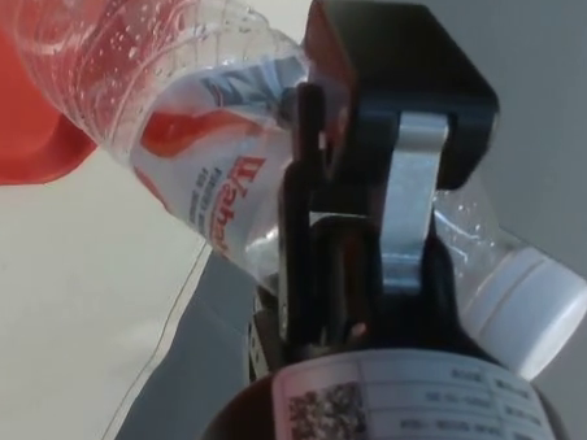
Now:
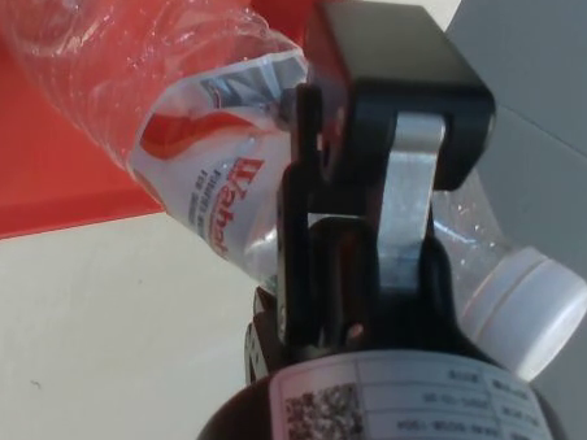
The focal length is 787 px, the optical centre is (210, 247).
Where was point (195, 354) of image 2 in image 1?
[67, 350]
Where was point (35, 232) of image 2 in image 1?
out of view
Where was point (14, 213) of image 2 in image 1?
out of view
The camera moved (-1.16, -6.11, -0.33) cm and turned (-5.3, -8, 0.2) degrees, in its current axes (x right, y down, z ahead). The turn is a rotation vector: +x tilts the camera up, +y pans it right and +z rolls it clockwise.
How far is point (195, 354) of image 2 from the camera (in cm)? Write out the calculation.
In image 1: (67, 350)
Lens distortion: small
Corrected for the turn = (67, 350) rotated by (5.3, 8, -0.2) degrees = (179, 276)
Disparity in y = 276 − 354 = -78 px
Pixels from centre = 276 − 247 = 29 px
Depth = (focal length × move down − pixels from centre × move ahead) / disparity = (787 × (-6.11) − 29 × (-0.33)) / (-78) = (-4808.57 − (-9.57)) / (-78) = -4799 / (-78) = 61.5 cm
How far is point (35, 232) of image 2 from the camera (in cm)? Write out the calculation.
In image 1: out of view, so can't triangulate
Estimated depth ≈ 38.9 cm
